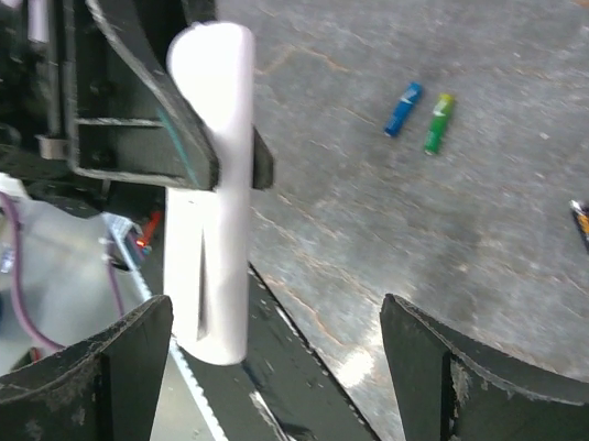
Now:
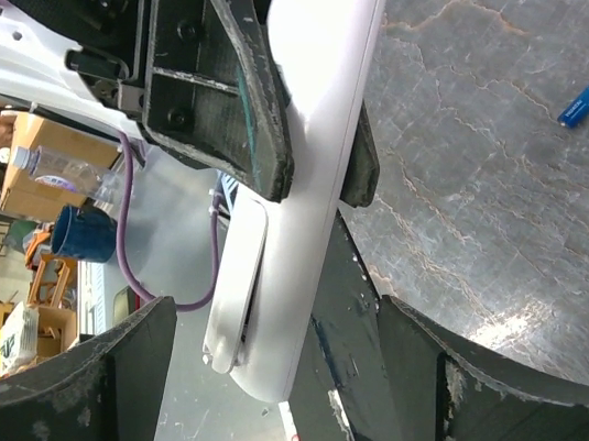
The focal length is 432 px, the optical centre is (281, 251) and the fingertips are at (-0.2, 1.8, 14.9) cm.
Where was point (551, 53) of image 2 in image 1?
[368, 83]
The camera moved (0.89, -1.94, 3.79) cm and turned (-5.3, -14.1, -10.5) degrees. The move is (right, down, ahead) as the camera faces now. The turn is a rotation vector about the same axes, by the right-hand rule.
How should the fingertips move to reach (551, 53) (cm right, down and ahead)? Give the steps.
Same point in image 1: (368, 83)
Lens distortion: too large to triangulate
Depth by eye ≈ 27.2 cm
Right of the camera ≈ 17.3 cm
Down from the camera ≈ -12.7 cm
From the fingertips = (right, down, depth) − fingertips = (17.3, -12.7, 27.2) − (-0.2, 1.8, 14.9) = (17.5, -14.5, 12.3) cm
Is that point where the fingertips would close? no
